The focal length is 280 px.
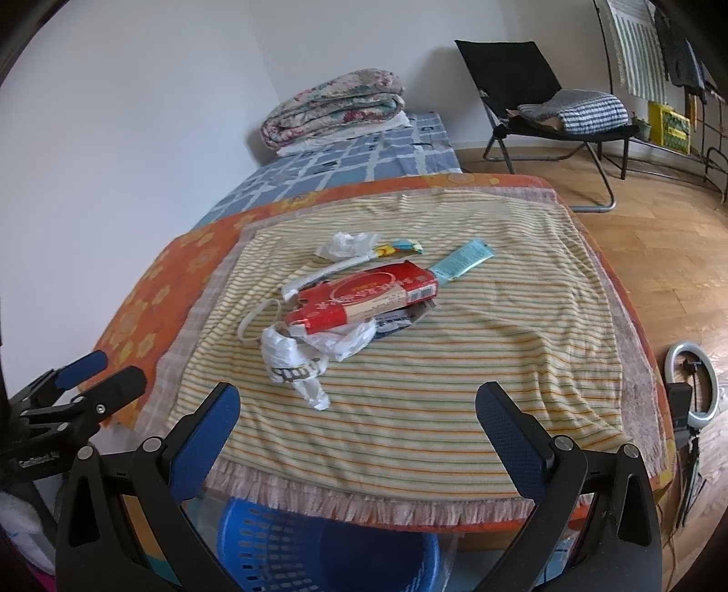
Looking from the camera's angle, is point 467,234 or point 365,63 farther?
point 365,63

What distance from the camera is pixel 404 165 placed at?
70.8 centimetres

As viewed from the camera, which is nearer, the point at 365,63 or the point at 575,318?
the point at 575,318

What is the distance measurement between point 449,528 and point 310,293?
0.257m

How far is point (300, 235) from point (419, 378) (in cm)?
34.0

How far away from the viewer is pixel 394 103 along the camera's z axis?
1.043 m

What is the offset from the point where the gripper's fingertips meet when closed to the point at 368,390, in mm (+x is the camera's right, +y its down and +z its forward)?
(8, 46, 125)

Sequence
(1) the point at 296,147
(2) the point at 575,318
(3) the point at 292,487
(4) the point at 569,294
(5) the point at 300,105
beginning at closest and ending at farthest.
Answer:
(3) the point at 292,487
(2) the point at 575,318
(4) the point at 569,294
(5) the point at 300,105
(1) the point at 296,147

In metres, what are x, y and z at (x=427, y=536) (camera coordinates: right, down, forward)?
(0.065, 0.222, 0.191)

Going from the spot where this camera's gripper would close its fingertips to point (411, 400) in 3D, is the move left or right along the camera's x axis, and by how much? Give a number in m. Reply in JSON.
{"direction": "right", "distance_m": 0.046}

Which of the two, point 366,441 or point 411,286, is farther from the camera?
point 411,286

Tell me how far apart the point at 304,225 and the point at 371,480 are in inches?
17.18

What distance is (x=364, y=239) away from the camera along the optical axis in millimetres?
367

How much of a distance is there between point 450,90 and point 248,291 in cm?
169.4

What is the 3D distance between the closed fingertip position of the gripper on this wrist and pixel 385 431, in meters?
0.122

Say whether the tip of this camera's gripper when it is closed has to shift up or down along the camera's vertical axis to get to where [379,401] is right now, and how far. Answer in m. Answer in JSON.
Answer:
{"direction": "down", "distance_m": 0.054}

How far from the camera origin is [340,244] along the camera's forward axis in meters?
0.376

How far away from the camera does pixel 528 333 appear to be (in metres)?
0.238

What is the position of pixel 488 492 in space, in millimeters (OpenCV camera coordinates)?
(100, 147, 163)

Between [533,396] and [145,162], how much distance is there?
3.943ft

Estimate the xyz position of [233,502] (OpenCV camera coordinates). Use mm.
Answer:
(-152, 242, 250)

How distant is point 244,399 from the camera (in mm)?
281

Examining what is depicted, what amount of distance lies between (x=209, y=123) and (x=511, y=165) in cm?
135.2

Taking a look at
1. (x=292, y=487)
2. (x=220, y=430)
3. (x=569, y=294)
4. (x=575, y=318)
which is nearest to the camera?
(x=220, y=430)

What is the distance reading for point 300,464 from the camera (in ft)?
0.713

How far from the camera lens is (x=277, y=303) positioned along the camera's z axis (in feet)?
1.216

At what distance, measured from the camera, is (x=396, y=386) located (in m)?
0.248
